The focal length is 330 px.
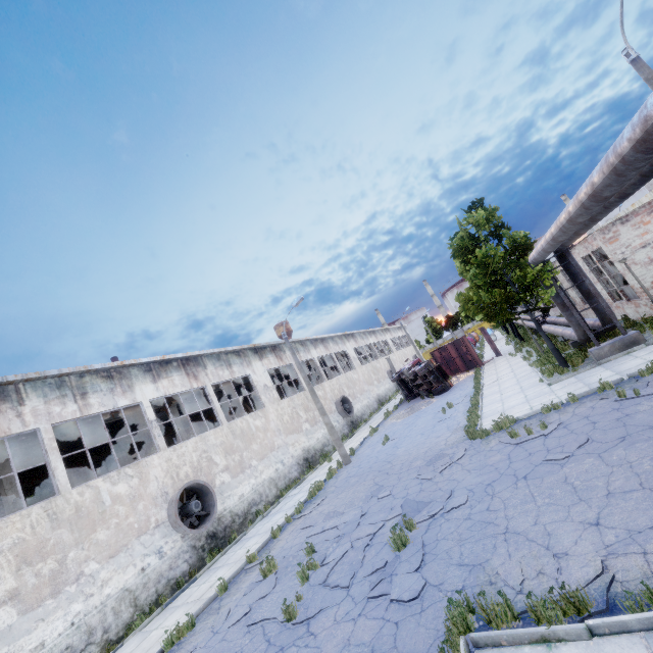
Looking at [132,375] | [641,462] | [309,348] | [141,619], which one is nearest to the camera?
[641,462]

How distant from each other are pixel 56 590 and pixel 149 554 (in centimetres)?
305

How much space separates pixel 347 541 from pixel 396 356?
46716mm

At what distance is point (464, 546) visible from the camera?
677 centimetres

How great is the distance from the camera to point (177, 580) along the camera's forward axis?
1336cm

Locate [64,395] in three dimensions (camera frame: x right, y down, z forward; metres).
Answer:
(-10.85, 2.86, 13.54)

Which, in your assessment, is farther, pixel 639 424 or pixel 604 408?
pixel 604 408

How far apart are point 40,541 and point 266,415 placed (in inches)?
509

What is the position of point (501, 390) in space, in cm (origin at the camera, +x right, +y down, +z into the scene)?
(940, 343, 1755)

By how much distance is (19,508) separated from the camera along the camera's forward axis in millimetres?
13086

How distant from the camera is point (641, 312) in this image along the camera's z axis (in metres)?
16.3

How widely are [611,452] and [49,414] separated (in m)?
18.1

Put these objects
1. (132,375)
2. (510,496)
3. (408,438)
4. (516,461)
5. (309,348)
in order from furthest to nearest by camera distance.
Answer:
(309,348) > (408,438) > (132,375) > (516,461) > (510,496)

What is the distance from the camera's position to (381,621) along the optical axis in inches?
234

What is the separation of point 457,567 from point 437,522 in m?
1.94

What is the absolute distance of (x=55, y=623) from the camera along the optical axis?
10180mm

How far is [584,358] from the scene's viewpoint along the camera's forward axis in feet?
50.4

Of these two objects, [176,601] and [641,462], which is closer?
[641,462]

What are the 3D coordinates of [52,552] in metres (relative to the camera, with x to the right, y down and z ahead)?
(-9.16, 7.56, 10.92)

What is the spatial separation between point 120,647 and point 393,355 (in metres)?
47.2

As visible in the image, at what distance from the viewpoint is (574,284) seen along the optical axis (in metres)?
14.5

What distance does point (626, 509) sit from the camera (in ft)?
18.2
